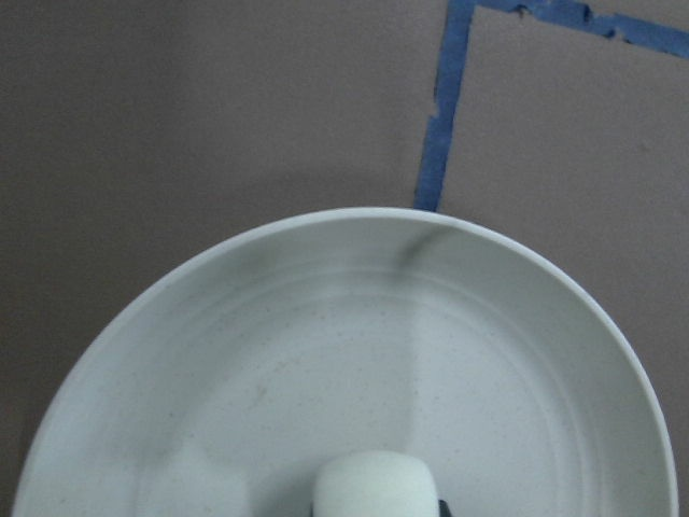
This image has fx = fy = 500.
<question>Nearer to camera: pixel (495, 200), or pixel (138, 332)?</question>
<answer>Pixel (138, 332)</answer>
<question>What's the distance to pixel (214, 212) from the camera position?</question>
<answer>16.9 cm</answer>
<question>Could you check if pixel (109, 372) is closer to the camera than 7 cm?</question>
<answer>No</answer>
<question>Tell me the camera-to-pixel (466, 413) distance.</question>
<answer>17.8 cm</answer>
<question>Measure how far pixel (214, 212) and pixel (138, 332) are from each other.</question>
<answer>4.6 cm</answer>
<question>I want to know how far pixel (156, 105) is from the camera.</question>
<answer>16.6 cm</answer>
